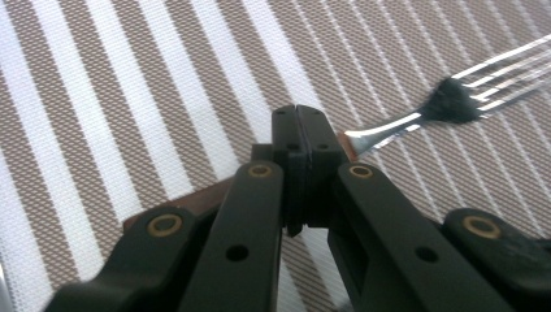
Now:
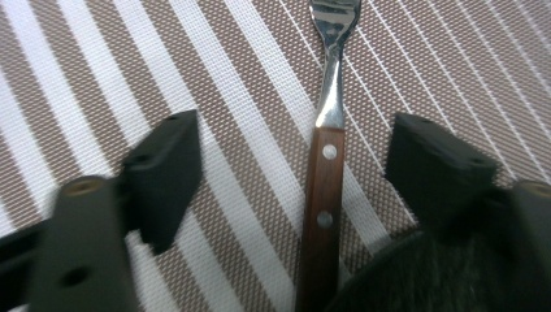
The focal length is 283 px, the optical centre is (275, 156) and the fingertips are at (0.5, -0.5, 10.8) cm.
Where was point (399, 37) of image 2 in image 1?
[413, 49]
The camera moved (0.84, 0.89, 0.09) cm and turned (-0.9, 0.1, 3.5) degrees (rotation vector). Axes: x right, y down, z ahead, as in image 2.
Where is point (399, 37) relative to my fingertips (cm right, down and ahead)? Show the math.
Match in image 1: (413, 49)
Lens distortion: small
Corrected for the turn = (413, 49) rotated by (0.9, -0.1, -3.5) degrees = (406, 36)
Parallax in x = 406 − 399 = 7 px, too small to triangulate
Depth by eye ≈ 12.9 cm
Right of the camera = (x − centre x) × depth / focal length = (399 − 275) × 12.9 / 283 = 5.7 cm
Down from the camera = (y − centre y) × depth / focal length = (37 − 156) × 12.9 / 283 = -5.4 cm
From the fingertips = (right, down, depth) − fingertips = (5.7, -5.4, 12.9) − (0.5, -0.5, 10.8) = (5.2, -4.9, 2.1) cm
Between the fingers? no
